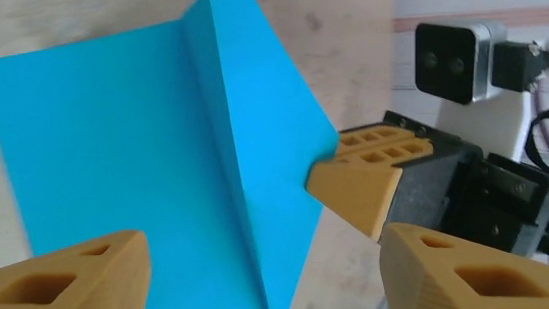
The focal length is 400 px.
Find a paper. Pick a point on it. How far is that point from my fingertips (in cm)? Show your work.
Where the fingertips would meet: at (261, 242), depth ≈ 9.4 cm
Paper: at (181, 131), depth ≈ 18.9 cm
Forward = object depth − fingertip depth = 18.9 − 9.4 = 9.5 cm
Right of the fingertips ≈ -3.7 cm
Down from the fingertips ≈ -1.8 cm
Straight-line distance = √(forward² + right² + down²) = √(9.5² + (-3.7)² + (-1.8)²) = 10.4 cm
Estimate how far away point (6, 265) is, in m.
0.169
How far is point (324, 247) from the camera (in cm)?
46.2
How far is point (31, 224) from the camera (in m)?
0.170
